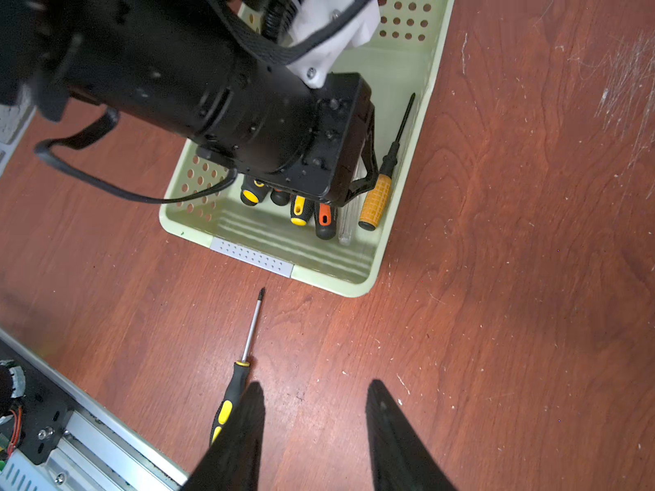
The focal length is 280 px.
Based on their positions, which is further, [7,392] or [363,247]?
[7,392]

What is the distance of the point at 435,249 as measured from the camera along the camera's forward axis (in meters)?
0.29

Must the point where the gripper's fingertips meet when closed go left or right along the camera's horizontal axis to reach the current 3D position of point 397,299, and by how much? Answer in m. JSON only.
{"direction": "right", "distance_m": 0.072}

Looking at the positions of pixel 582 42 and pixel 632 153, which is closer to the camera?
pixel 632 153

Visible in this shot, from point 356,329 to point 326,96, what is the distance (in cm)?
20.7

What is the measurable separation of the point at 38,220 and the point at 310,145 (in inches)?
18.63

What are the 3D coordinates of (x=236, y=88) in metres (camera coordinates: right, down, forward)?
(-0.039, -0.062, 0.114)

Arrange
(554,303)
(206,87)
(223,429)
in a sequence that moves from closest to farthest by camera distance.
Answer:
(223,429), (206,87), (554,303)

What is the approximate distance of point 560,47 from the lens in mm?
306

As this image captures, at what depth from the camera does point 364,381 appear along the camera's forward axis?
274 mm

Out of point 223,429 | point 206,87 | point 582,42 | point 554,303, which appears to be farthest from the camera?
point 582,42

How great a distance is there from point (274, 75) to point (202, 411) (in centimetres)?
31.5

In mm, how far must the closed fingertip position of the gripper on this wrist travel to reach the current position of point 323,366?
199

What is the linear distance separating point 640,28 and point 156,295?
60.4 centimetres

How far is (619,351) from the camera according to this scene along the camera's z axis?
24.5 centimetres

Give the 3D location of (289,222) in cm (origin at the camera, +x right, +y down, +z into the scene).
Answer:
(-4.5, -2.5, 31.9)

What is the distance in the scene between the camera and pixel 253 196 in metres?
0.28

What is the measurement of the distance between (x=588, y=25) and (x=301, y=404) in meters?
0.49

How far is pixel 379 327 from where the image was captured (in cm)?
28.1

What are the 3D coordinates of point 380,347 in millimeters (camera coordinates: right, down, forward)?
(52, 95, 277)

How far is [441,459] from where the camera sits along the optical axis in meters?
0.25

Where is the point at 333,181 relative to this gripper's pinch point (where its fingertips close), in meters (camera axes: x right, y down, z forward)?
(0.004, -0.083, 0.057)

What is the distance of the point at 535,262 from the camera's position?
26.9 cm

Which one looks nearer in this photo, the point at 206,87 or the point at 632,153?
the point at 206,87

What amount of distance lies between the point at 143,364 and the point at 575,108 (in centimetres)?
54.4

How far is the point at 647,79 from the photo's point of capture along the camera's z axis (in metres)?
0.28

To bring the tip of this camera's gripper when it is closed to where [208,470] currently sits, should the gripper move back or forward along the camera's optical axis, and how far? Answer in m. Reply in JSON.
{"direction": "back", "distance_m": 0.034}
